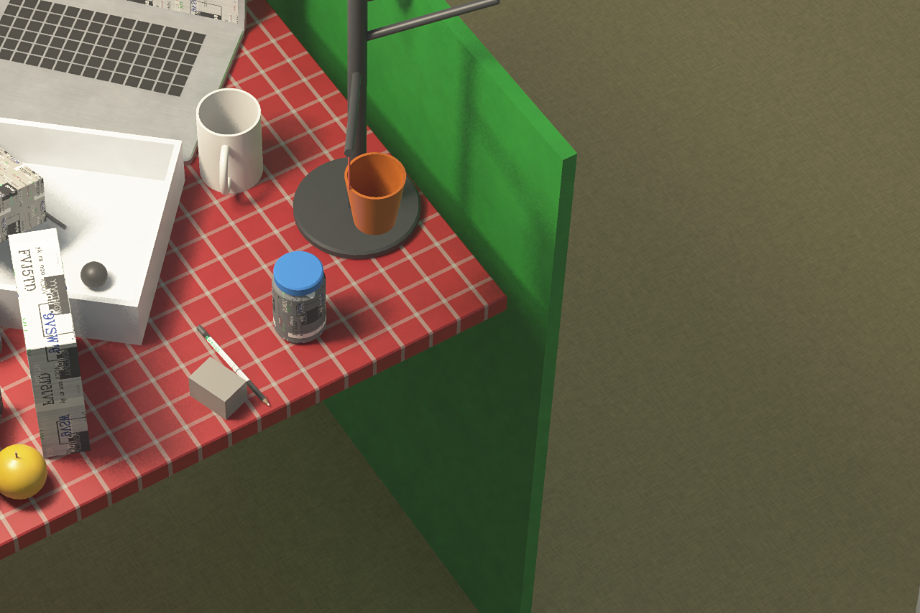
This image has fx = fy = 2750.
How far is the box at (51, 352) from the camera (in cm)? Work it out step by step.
Actual span ≈ 26.4 cm
Edges: (32, 231), (68, 453)
Span in pixels = √((68 − 32)² + (453 − 231)²) = 225 px
Distance = focal length × actual span ÷ span in pixels = 2750 × 26.4 ÷ 225 = 322.7 cm
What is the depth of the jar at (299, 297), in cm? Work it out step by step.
Actual span ≈ 6.2 cm
Edges: (272, 297), (325, 297)
Span in pixels = 325 − 272 = 53 px
Distance = focal length × actual span ÷ span in pixels = 2750 × 6.2 ÷ 53 = 321.7 cm
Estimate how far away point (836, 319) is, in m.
4.48
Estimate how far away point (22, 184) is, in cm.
323.9
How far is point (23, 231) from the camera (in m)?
3.27
